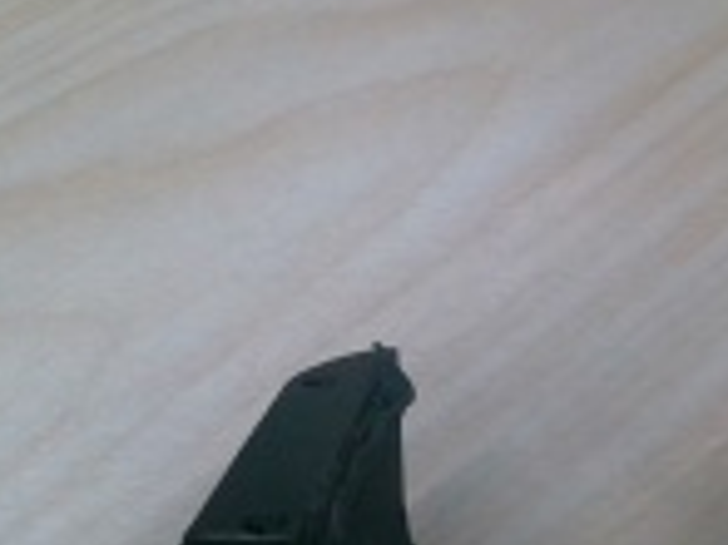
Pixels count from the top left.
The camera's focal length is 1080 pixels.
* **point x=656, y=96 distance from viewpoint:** 14 cm
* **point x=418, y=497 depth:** 11 cm
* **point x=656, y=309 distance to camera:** 12 cm
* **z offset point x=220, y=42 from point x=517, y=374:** 3 cm
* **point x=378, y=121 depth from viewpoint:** 14 cm
